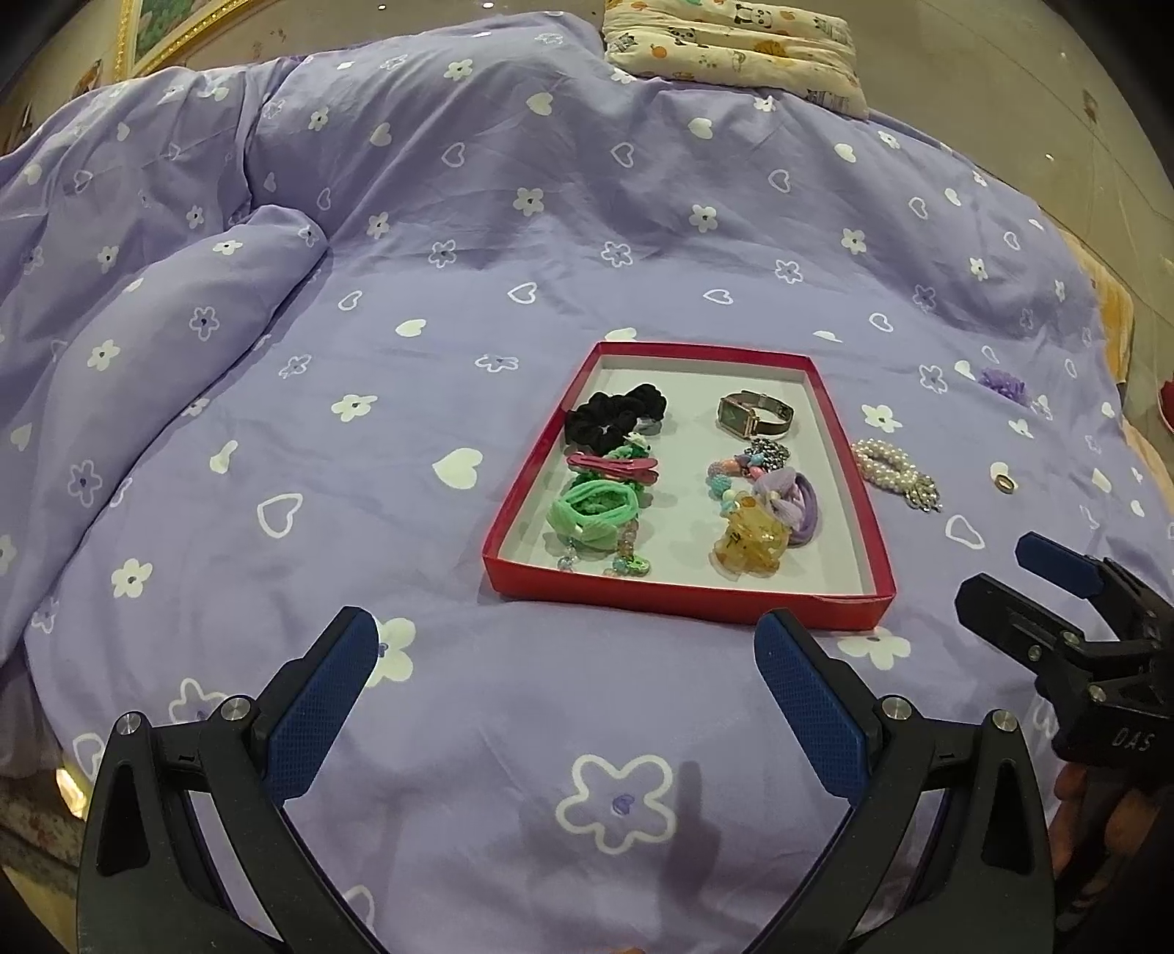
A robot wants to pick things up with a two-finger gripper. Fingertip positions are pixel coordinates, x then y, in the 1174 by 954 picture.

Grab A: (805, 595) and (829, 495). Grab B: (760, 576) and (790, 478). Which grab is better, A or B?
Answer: B

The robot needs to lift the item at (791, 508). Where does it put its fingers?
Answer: [[712, 546], [820, 503]]

